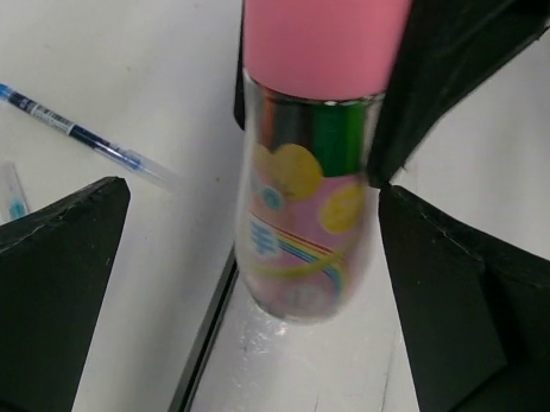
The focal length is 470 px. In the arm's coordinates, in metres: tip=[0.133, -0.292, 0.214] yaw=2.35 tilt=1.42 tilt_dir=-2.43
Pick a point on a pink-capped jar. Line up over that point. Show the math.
Pink-capped jar: pixel (324, 8)
Going straight down, the gripper lands at: (249, 193)
Offset right in the picture ≈ -0.009 m (measured parallel to the ground, though from here the point appears right of the landing spot)
Offset up in the picture ≈ 0.018 m
Picture right, in the arm's axes = (cos(yaw), sin(yaw)) = (cos(2.35), sin(2.35)) = (-0.703, 0.711)
Picture up, in the arm's axes = (-sin(yaw), cos(yaw)) = (-0.711, -0.703)
Move = offset right × picture right + offset up × picture up = -0.009 × (-0.703, 0.711) + 0.018 × (-0.711, -0.703) = (-0.006, -0.019) m
New position = tip + move = (0.133, -0.292) + (-0.006, -0.019) = (0.127, -0.311) m
Distance to move = √((-0.006)² + (-0.019)²) = 0.01992 m
Lined up already (within 0.02 m)? 0.01992 < 0.02, so yes
